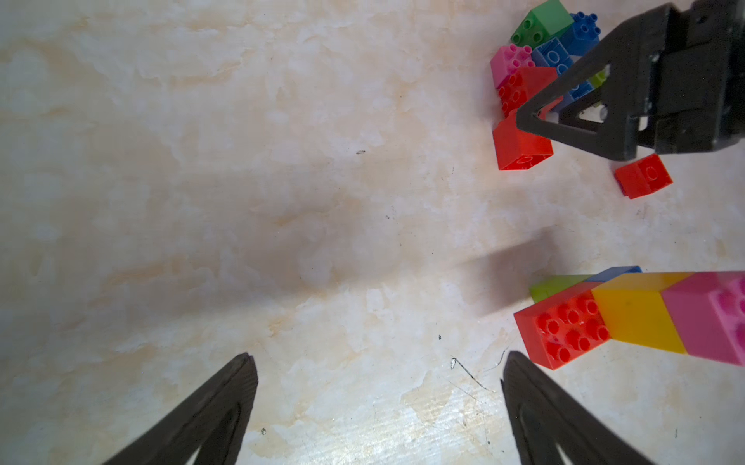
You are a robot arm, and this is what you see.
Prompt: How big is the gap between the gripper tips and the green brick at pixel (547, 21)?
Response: 13.0 inches

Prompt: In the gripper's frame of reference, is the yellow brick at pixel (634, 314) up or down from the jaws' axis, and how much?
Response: 1.0 inches down

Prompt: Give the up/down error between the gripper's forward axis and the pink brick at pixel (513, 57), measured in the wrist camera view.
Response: 4.3 inches up

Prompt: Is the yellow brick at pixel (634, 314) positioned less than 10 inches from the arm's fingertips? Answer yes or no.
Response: Yes

